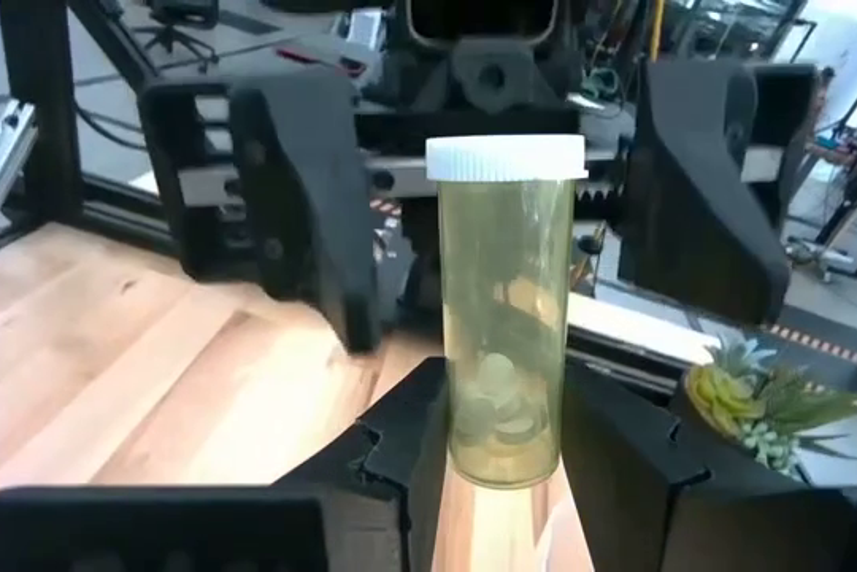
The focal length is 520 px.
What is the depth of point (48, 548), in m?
0.036
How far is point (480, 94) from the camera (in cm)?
13.9
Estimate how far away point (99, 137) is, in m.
0.477
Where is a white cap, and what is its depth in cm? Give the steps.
Pixel: (488, 158)
Edges: (426, 158), (584, 158)
Size in the image = 584 - 426 = 158 px
Physical size ≈ 2.5 cm
Depth = focal length * physical size / size in the image = 520 * 2.5 / 158 = 8.2 cm
